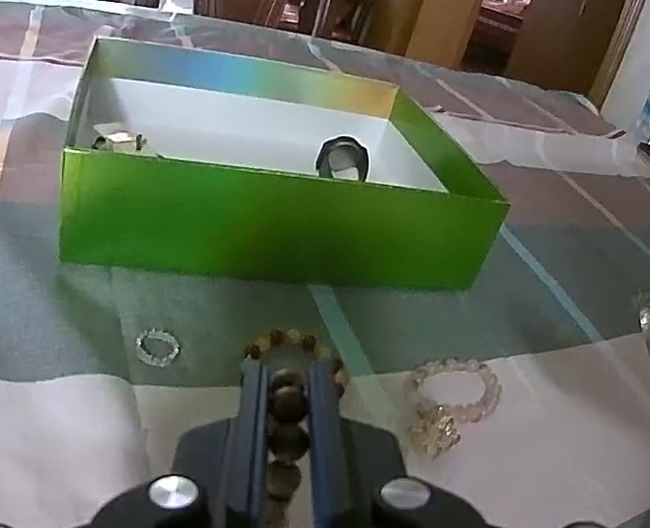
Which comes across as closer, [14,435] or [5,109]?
[14,435]

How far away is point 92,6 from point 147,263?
581 mm

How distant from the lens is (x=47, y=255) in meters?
0.309

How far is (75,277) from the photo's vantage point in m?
0.303

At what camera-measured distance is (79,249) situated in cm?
30.6

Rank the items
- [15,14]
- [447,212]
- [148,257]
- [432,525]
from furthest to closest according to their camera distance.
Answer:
1. [15,14]
2. [447,212]
3. [148,257]
4. [432,525]

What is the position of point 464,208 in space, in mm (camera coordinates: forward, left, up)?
(361, -87, 34)

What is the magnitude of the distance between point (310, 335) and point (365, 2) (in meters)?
2.663

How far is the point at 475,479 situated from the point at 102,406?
0.590ft

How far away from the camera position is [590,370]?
0.378 meters

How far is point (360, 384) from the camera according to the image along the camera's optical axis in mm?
308

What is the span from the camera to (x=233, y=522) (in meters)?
0.078

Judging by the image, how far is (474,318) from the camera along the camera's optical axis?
38.8 centimetres

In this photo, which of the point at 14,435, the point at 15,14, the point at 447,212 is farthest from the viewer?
the point at 15,14

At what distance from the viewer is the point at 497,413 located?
1.046 feet

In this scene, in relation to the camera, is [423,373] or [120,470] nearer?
[120,470]

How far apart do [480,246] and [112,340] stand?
0.783 feet

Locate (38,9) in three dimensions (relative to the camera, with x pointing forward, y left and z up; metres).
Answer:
(0.659, 0.372, 0.330)

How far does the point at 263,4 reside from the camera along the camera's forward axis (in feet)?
3.599

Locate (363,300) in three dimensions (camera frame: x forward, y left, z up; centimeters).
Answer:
(36.9, -2.4, -2.2)

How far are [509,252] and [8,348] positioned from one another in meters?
0.382

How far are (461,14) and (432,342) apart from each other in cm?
233.1

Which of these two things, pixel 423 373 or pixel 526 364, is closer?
pixel 423 373
